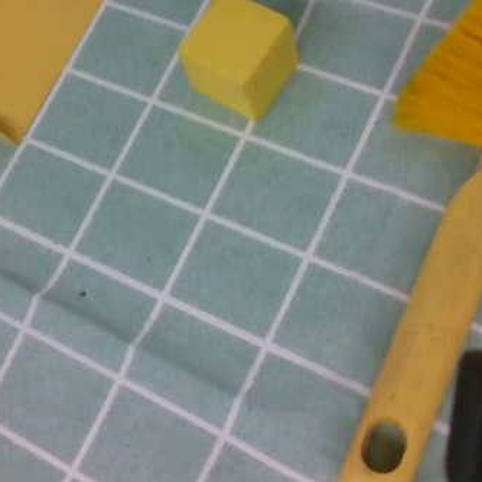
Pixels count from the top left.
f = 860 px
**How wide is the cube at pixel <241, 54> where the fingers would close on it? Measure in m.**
0.047 m

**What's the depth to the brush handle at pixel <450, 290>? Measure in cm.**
31.5 cm

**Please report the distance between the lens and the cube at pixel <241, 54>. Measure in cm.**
35.0 cm

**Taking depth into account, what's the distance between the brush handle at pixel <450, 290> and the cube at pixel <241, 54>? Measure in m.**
0.121 m

